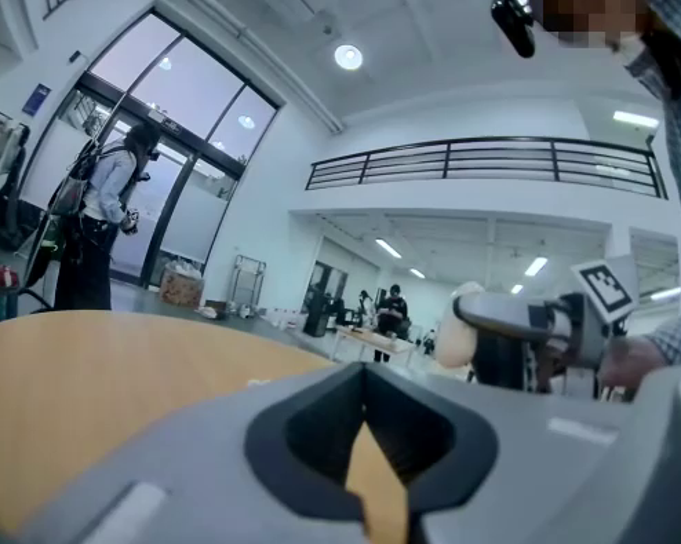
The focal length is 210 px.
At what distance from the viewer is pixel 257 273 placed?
3566mm

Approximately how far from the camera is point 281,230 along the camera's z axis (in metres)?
3.866

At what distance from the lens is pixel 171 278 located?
248.2cm

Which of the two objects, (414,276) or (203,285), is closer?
(203,285)

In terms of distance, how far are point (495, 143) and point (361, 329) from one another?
3.253 meters

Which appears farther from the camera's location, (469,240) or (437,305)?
(437,305)

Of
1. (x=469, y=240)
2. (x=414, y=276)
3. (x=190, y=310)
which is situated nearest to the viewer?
(x=190, y=310)

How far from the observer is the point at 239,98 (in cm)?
284.2

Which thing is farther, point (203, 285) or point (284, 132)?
point (284, 132)

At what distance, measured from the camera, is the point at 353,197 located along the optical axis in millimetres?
3110

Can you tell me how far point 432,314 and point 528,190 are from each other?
3.788 metres

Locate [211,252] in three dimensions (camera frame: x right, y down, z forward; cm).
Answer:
(-206.1, -29.1, 303.2)

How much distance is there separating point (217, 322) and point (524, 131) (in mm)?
4924

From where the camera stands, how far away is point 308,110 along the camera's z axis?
3677 millimetres

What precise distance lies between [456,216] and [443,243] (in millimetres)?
1439

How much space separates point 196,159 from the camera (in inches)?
105.21

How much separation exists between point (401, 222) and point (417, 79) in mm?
2882

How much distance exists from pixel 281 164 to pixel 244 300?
2.603 m

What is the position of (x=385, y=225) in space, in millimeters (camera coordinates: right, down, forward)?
(836, -877, 3753)

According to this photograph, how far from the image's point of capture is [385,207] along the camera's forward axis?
2.743 m

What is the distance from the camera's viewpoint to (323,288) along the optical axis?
16.163 feet

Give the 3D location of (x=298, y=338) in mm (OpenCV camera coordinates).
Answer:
(-734, 1156, 3520)

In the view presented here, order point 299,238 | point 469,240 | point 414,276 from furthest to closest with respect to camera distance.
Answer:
1. point 414,276
2. point 299,238
3. point 469,240
